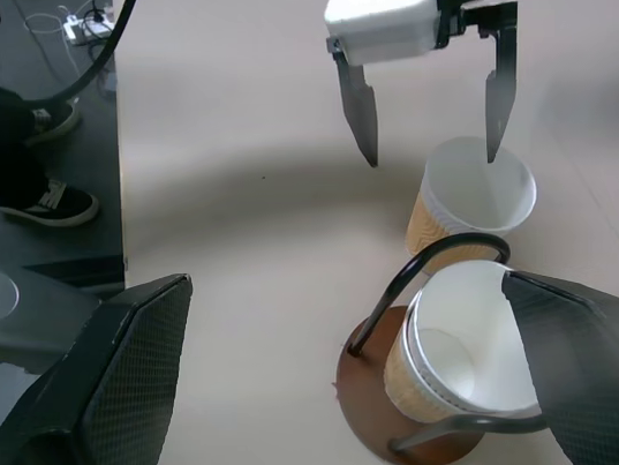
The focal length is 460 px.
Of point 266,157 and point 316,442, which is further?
point 266,157

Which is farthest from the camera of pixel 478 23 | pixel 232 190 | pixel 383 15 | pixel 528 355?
pixel 232 190

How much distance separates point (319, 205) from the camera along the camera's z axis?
365 millimetres

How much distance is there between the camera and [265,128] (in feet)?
1.319

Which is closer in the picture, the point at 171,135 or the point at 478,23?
the point at 478,23

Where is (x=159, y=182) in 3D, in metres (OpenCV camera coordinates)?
(-0.121, -0.040, 0.367)

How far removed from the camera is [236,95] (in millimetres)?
420

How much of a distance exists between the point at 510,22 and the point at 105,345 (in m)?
0.243

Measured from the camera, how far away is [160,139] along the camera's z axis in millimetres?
389

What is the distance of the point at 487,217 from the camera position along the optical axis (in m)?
0.304

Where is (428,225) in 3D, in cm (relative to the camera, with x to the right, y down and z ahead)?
(8.1, -0.5, 31.1)

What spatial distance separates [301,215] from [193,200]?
87 millimetres

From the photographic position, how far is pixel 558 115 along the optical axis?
1.451 feet

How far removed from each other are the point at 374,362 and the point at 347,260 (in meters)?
0.080

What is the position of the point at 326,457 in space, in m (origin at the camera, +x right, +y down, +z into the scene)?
(0.011, 0.139, 0.276)

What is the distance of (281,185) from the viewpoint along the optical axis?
1.225ft

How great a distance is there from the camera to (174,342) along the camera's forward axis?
0.294 ft

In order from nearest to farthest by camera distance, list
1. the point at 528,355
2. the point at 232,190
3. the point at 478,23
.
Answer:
the point at 528,355
the point at 478,23
the point at 232,190

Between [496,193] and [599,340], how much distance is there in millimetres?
252

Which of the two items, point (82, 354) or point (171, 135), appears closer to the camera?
point (82, 354)

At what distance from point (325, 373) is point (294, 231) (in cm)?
11.0

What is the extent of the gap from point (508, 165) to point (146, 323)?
11.04 inches

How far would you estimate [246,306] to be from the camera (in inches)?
12.61
